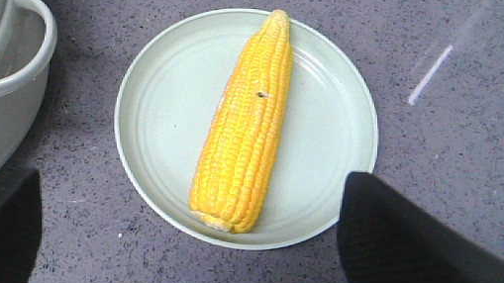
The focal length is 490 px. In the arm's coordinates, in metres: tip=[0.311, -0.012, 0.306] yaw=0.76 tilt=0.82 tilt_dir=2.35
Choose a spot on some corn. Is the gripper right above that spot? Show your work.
Corn: at (229, 188)
Where the gripper would land: (193, 282)
Gap right in the image ~ 0.023 m
Gap up in the image ~ 0.054 m
Image right, in the arm's axes = (cos(yaw), sin(yaw)) = (cos(0.76), sin(0.76)) = (0.725, 0.689)
Image up, in the arm's axes = (-sin(yaw), cos(yaw)) = (-0.689, 0.725)
Move = gap right * image right + gap up * image up = 0.023 * (0.725, 0.689) + 0.054 * (-0.689, 0.725) = (-0.021, 0.055) m
Goal = tip + move = (0.311, -0.012) + (-0.021, 0.055) = (0.290, 0.043) m
Distance to move = sqrt((-0.021)**2 + 0.055**2) = 0.059 m
Lined up (within 0.02 m)? 0.059 >= 0.02, so no
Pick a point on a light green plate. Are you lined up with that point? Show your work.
Light green plate: at (173, 83)
Where the gripper would land: (193, 282)
Gap right in the image ~ -0.017 m
Gap up in the image ~ 0.149 m
Image right, in the arm's axes = (cos(yaw), sin(yaw)) = (cos(0.76), sin(0.76)) = (0.725, 0.689)
Image up, in the arm's axes = (-sin(yaw), cos(yaw)) = (-0.689, 0.725)
Move = gap right * image right + gap up * image up = -0.017 * (0.725, 0.689) + 0.149 * (-0.689, 0.725) = (-0.115, 0.096) m
Goal = tip + move = (0.311, -0.012) + (-0.115, 0.096) = (0.196, 0.084) m
Distance to move = sqrt((-0.115)**2 + 0.096**2) = 0.150 m
Lined up (within 0.02 m)? 0.150 >= 0.02, so no
